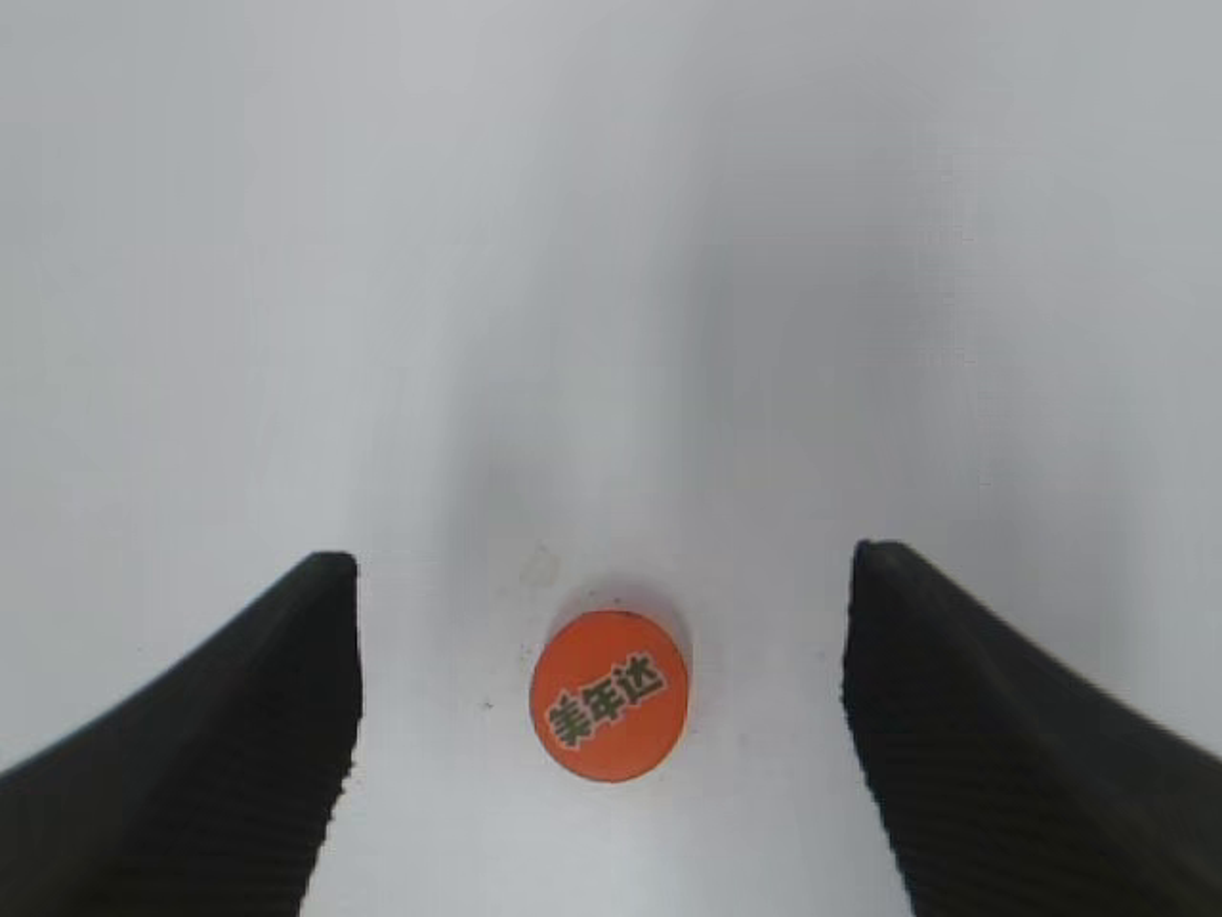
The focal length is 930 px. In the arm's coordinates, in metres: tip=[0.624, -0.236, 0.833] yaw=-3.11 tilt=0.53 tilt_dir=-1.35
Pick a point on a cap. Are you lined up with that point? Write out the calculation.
Cap: at (608, 694)
Going straight down, the gripper lands at: (633, 585)
Offset right in the image ≈ -0.004 m
Offset up in the image ≈ -0.017 m
Image right, in the arm's axes = (cos(yaw), sin(yaw)) = (cos(-3.11), sin(-3.11)) = (-1.000, -0.032)
Image up, in the arm's axes = (-sin(yaw), cos(yaw)) = (0.032, -1.000)
Move = offset right × image right + offset up × image up = -0.004 × (-1.000, -0.032) + (-0.017) × (0.032, -1.000) = (0.003, 0.017) m
Goal = tip + move = (0.624, -0.236) + (0.003, 0.017) = (0.627, -0.219) m
Distance to move = √(0.003² + 0.017²) = 0.017 m
Lined up (within 0.02 m)? 0.017 < 0.02, so yes
